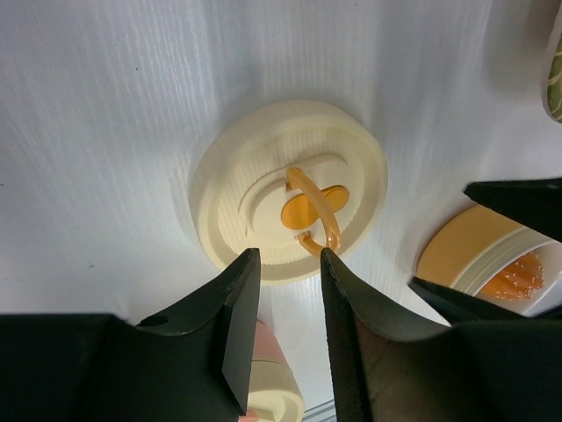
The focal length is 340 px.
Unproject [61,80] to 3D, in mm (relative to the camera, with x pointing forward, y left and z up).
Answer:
(135, 89, 52)

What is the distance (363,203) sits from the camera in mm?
214

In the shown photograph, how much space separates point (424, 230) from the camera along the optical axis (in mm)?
280

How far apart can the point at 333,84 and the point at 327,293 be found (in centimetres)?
11.6

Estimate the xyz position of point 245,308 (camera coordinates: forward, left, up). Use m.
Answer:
(0.099, 0.012, -0.028)

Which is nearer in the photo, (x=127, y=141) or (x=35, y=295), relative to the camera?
(x=127, y=141)

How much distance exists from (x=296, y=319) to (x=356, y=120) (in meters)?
0.174

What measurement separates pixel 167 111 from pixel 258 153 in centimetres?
4.6

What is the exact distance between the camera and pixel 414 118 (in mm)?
210

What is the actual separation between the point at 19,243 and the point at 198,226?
8.6 centimetres

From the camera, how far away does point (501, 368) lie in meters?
0.030

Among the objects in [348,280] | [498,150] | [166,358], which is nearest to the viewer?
[166,358]

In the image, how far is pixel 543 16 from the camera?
7.85 inches

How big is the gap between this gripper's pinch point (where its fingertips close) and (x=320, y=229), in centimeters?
6.6

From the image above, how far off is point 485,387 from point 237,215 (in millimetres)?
168

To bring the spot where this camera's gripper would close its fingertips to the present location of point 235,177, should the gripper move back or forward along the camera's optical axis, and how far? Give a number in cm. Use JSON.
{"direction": "forward", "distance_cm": 2.3}

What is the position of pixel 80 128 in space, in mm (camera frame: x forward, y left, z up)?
(148, 89, 36)

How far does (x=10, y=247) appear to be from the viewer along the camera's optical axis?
16.6cm

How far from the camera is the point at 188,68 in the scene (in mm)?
149

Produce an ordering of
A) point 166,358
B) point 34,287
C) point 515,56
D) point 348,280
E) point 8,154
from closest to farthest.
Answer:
point 166,358 → point 348,280 → point 8,154 → point 34,287 → point 515,56

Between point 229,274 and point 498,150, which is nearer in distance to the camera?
point 229,274

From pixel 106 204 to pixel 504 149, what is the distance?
272 millimetres

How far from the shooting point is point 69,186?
160 millimetres

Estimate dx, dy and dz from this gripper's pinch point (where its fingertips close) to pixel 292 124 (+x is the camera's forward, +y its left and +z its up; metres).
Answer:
(0.019, -0.003, 0.062)

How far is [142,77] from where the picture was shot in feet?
0.475

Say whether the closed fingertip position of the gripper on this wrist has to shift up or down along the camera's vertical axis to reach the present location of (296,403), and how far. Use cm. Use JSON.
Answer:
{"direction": "down", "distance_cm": 11.5}

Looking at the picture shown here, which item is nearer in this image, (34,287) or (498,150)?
(34,287)
